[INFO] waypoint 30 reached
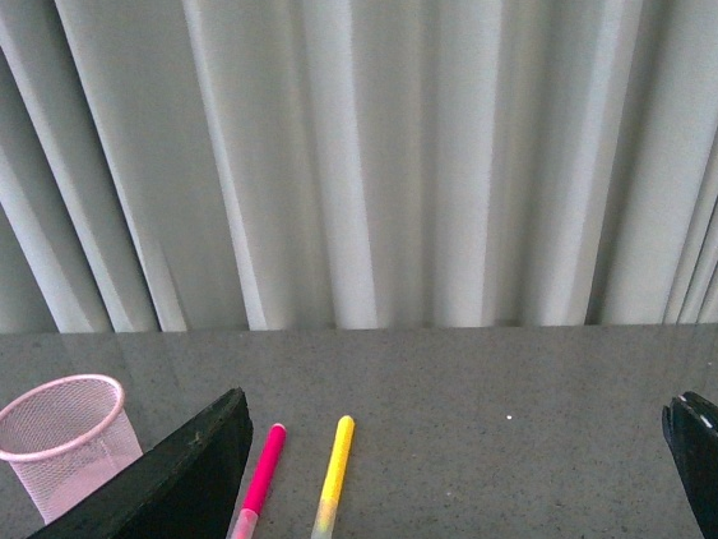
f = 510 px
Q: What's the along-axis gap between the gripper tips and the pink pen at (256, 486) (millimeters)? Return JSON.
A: {"result_mm": 212}
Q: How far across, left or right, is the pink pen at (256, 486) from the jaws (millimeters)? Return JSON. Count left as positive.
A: {"left_mm": 137}
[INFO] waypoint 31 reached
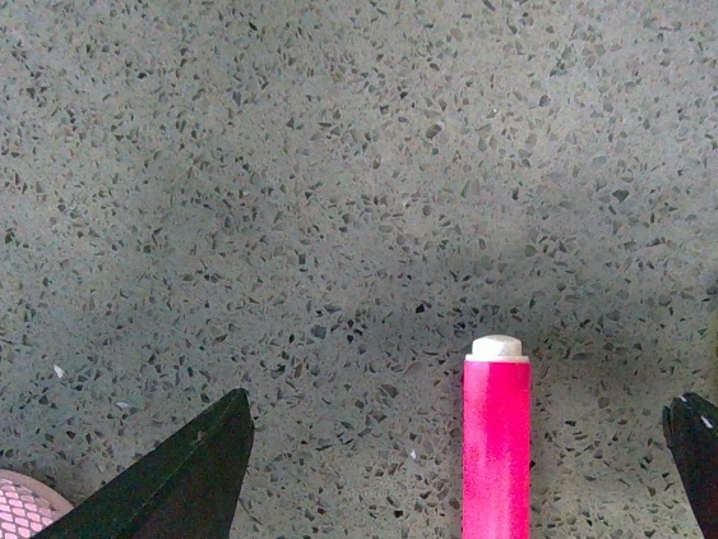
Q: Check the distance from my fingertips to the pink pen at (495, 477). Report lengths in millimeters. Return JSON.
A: {"result_mm": 23}
